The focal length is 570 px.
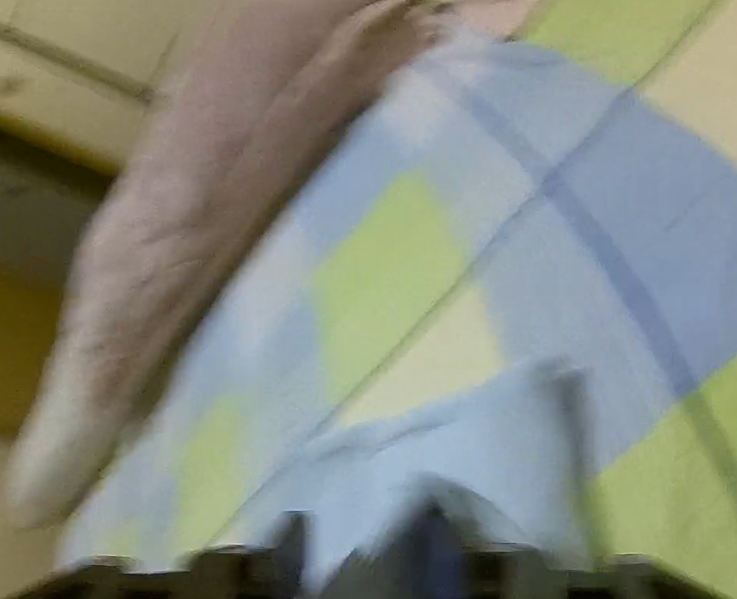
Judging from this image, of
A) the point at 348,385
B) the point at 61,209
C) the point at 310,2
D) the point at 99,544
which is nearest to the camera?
the point at 348,385

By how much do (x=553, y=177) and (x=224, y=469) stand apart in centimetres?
43.8

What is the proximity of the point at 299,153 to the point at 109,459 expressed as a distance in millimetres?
733

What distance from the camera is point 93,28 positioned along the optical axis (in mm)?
1811

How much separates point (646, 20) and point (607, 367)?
249 mm

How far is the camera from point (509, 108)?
0.419 meters

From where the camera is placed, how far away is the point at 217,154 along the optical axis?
66.8 cm

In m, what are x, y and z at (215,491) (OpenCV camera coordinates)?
(-0.164, 0.203, 0.572)

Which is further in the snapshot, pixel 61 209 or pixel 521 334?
pixel 61 209

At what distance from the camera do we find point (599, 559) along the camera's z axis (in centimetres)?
21.2

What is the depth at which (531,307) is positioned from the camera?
0.317 metres

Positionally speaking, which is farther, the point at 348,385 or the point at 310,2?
the point at 310,2

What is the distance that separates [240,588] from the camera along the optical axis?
0.258ft

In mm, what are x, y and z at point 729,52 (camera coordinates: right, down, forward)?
(205, -148, 257)

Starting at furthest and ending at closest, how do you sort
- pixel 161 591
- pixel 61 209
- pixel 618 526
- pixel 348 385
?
pixel 61 209, pixel 348 385, pixel 618 526, pixel 161 591

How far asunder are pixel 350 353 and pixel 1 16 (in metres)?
2.176

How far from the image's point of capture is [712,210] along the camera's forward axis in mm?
239

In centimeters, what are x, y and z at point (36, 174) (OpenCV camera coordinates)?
(-176.7, -73.3, 267.2)

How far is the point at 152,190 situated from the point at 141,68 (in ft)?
5.026

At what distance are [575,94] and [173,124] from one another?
22.13 inches

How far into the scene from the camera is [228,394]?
63.9 centimetres

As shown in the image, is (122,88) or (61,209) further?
(61,209)

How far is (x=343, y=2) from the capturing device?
0.581 metres
